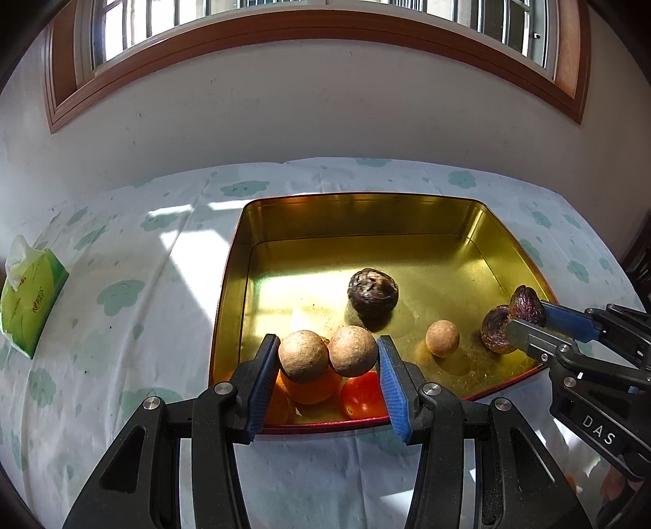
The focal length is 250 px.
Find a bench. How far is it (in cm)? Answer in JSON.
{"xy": [122, 252], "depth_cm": 23.1}
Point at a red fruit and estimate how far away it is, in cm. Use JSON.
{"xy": [359, 397], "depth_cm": 12.1}
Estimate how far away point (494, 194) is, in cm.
33.7
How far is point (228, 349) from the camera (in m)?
0.134
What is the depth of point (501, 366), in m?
0.151
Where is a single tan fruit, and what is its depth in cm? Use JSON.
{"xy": [442, 338], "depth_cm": 15.2}
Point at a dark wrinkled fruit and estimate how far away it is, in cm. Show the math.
Location: (372, 293)
Endpoints: (361, 269), (385, 316)
Size in pixels = √((385 - 361)² + (316 - 269)²) = 53 px
Physical size ≈ 3.8 cm
Depth = focal length · physical size / size in pixels = 250 · 3.8 / 53 = 17.9 cm
